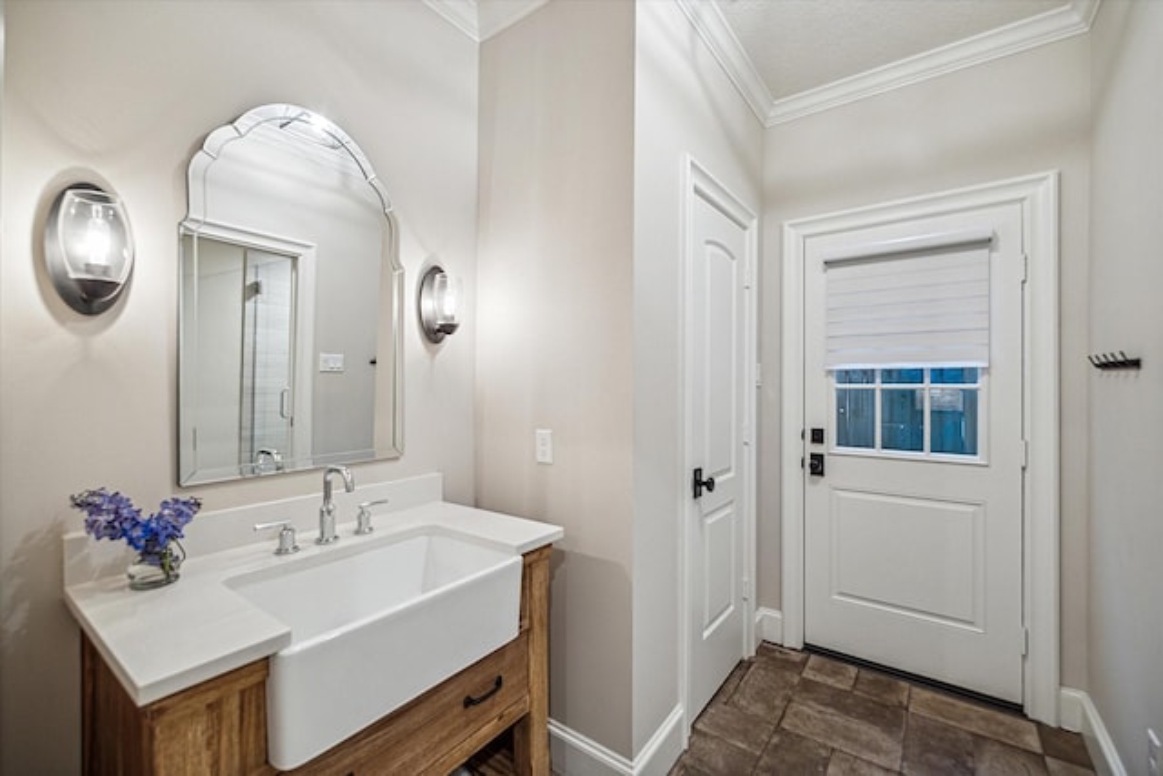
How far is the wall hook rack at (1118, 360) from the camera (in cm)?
160.4
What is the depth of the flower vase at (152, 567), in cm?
110.1
